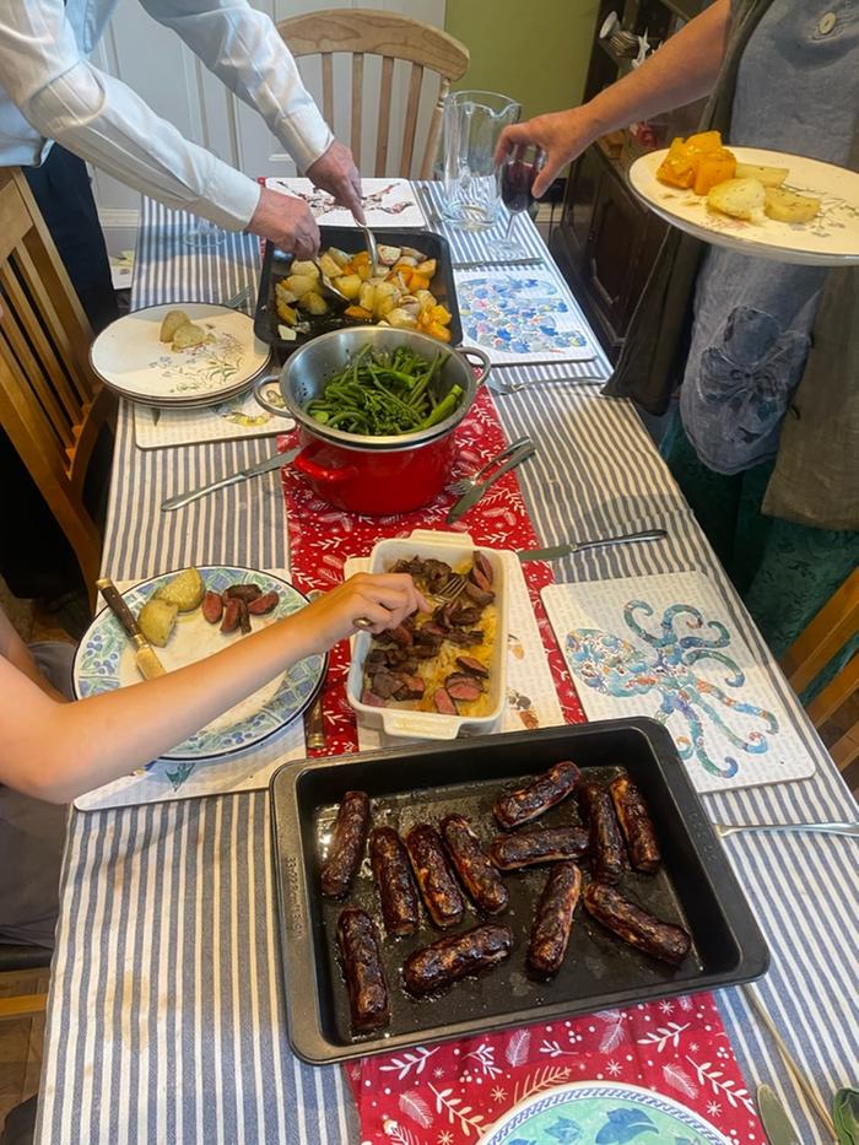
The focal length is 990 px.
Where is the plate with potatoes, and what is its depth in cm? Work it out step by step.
Pixel: (198, 636)
Edge pixels: (92, 621), (323, 680)
Apparent size = sqrt((323 - 92)^2 + (680 - 621)^2) = 238 px
Physical size ≈ 24.3 cm
Depth = focal length * physical size / apparent size = 990 * 24.3 / 238 = 101.1 cm
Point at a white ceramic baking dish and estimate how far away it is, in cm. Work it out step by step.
Pixel: (498, 664)
Edge pixels: (422, 738), (447, 534)
Apparent size = sqrt((447 - 422)^2 + (738 - 534)^2) = 206 px
Physical size ≈ 19.7 cm
Depth = focal length * physical size / apparent size = 990 * 19.7 / 206 = 94.7 cm
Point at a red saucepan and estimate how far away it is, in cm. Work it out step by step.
Pixel: (372, 457)
Edge pixels: (284, 366), (448, 476)
Apparent size = sqrt((448 - 284)^2 + (476 - 366)^2) = 197 px
Physical size ≈ 23.5 cm
Depth = focal length * physical size / apparent size = 990 * 23.5 / 197 = 118.1 cm
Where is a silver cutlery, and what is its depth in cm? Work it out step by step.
Pixel: (587, 545)
Edge pixels: (519, 557), (666, 532)
Apparent size = sqrt((666 - 519)^2 + (557 - 532)^2) = 149 px
Physical size ≈ 17.6 cm
Depth = focal length * physical size / apparent size = 990 * 17.6 / 149 = 116.9 cm
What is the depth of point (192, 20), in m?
1.551
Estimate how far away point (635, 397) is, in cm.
141.0
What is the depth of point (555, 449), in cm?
133.7
